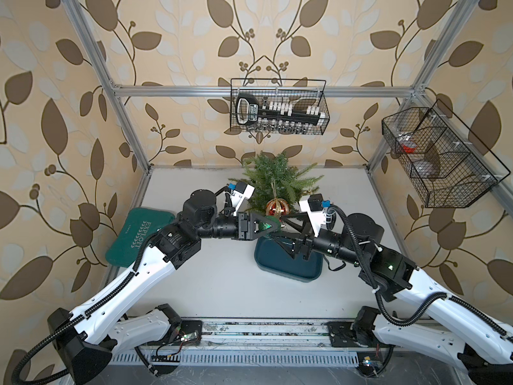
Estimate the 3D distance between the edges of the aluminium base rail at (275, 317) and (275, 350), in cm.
9.3
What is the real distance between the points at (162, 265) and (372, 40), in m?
0.96
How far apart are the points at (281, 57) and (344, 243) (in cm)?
69.5
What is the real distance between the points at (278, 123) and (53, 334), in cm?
82.8
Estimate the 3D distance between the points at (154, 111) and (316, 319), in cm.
102.7
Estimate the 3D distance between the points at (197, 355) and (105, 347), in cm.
36.6
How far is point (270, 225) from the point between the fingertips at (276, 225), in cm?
3.8
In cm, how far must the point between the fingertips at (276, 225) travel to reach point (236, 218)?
11.1
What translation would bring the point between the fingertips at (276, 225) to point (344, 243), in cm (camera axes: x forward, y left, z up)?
-11.3, -12.7, -2.2
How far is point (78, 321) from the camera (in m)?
0.40
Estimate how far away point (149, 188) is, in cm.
115.5
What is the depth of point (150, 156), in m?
1.22
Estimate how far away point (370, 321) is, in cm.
64.5
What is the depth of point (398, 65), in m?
0.88
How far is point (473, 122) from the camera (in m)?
0.72
